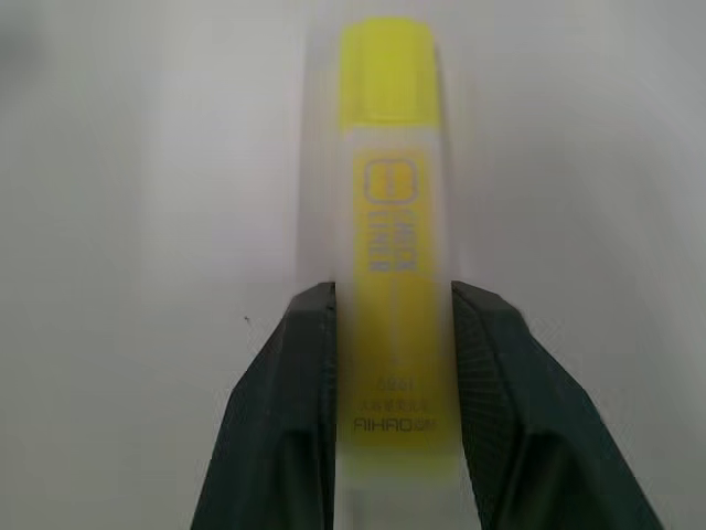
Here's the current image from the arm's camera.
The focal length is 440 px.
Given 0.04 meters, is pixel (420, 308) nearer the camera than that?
No

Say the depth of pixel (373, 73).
0.103 meters

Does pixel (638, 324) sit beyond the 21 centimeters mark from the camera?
No

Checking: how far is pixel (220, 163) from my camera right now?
0.115 meters

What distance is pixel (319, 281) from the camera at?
0.103 meters

